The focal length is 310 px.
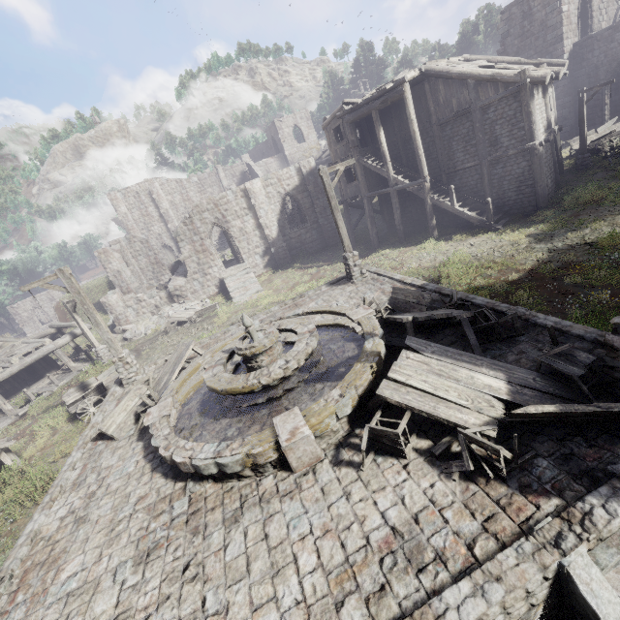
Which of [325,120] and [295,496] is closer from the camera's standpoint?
[295,496]

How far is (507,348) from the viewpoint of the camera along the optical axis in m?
6.48

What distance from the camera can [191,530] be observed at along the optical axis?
205 inches

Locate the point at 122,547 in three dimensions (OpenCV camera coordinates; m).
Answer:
(-3.26, 4.13, 5.39)

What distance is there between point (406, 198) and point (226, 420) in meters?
21.1

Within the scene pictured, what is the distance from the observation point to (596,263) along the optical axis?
35.8 ft

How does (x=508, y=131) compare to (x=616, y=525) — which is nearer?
(x=616, y=525)

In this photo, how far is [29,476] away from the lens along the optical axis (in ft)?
36.8

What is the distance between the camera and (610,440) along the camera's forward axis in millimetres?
4176

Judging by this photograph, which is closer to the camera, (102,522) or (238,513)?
(238,513)

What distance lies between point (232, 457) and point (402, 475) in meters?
2.86

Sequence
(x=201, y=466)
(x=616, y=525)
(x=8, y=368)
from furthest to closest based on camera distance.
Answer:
(x=8, y=368) → (x=201, y=466) → (x=616, y=525)

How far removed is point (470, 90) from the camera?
671 inches

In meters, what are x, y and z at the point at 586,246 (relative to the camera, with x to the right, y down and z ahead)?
(10.99, -2.52, 12.32)

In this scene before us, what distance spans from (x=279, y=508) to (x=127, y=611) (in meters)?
2.43

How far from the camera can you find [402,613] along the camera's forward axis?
11.0 ft

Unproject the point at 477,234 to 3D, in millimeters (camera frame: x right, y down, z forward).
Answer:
(9779, -4393, 18141)

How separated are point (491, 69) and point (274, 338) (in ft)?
61.8

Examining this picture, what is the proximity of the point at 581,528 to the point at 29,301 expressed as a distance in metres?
59.8

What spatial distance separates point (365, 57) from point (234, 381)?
3130 inches

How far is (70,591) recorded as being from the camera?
4.99 metres

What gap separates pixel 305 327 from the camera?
8273 millimetres

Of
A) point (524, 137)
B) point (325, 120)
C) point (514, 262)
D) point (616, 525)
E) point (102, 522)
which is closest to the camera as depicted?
point (616, 525)
